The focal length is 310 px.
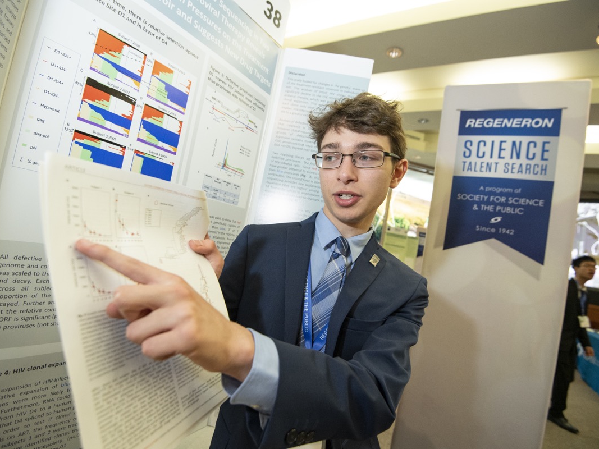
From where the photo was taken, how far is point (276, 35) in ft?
6.09

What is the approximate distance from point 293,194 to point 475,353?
1.38m

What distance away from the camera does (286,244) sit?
1.12 meters

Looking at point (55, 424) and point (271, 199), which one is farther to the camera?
point (271, 199)

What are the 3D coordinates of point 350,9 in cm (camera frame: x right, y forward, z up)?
(54, 332, 229)

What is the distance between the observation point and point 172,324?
1.59 ft

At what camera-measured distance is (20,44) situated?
33.8 inches

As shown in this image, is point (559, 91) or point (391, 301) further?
point (559, 91)

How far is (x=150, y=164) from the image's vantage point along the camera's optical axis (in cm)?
122

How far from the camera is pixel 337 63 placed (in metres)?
1.86

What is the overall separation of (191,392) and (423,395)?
1668 mm

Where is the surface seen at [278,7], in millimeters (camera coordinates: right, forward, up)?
(-128, 1845, 1288)

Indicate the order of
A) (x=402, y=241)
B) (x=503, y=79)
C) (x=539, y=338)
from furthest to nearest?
(x=402, y=241)
(x=503, y=79)
(x=539, y=338)

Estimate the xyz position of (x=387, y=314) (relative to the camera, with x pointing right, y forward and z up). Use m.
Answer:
(0.28, 1.02, -0.29)

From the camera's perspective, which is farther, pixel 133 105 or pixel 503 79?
pixel 503 79

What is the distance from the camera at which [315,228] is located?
3.97 feet

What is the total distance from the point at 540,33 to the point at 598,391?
4921 mm

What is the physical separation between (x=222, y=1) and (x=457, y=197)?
1.67m

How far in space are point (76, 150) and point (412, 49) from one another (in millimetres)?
3807

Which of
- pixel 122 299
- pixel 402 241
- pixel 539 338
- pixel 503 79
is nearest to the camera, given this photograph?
pixel 122 299

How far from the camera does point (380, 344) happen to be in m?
0.90

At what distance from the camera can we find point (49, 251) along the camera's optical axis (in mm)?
455

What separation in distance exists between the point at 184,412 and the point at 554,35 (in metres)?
4.42
